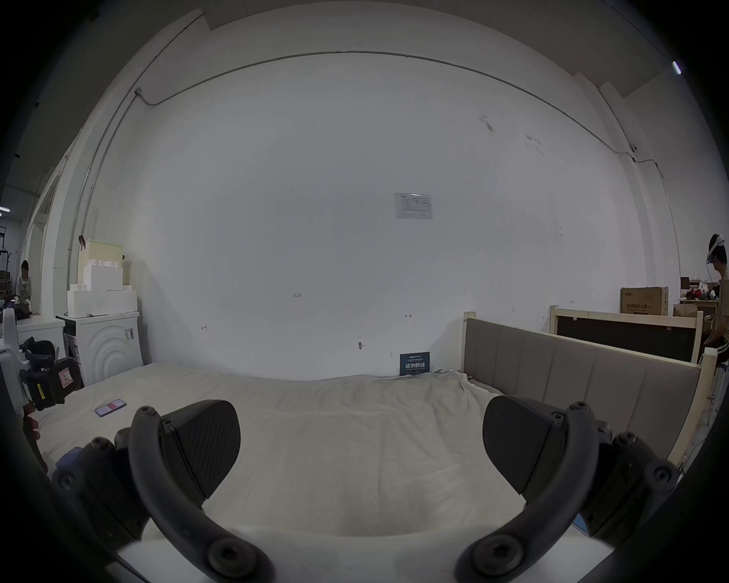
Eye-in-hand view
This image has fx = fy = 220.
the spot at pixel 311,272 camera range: 46.7 inches.
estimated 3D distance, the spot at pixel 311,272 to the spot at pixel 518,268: 53.5 inches.
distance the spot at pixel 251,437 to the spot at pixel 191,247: 48.5 inches.
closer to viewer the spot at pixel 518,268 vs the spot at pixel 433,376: The spot at pixel 433,376.
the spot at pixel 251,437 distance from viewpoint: 21.7 inches.
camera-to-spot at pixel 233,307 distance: 45.5 inches.
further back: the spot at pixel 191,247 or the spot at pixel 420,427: The spot at pixel 191,247.
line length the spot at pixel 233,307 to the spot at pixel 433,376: 47.3 inches.
